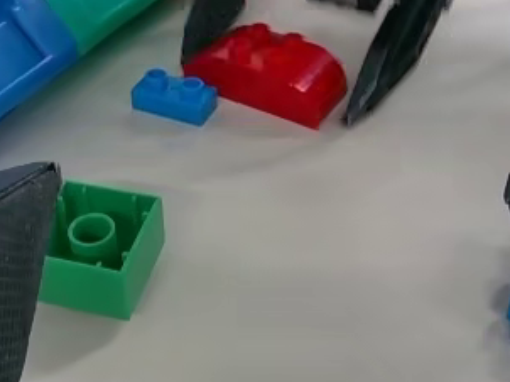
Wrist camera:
If the green block at x=105, y=251 and the red block at x=277, y=73 swapped places, on which side of the green block at x=105, y=251 would the red block at x=277, y=73 then be in the image, right or left? Left.
With y measured downward from the top of the image, whose center has the higher y number, the blue block at x=179, y=98 or the green block at x=105, y=251? The green block.
To centre the green block at x=105, y=251 in the photo, should the green block at x=105, y=251 be slid right or left, as seen from the camera? Right.
Suppose a gust pushed the blue block at x=179, y=98 rightward in the camera's view. Would that bring it nearer to the red block at x=277, y=73 side to side? Yes.
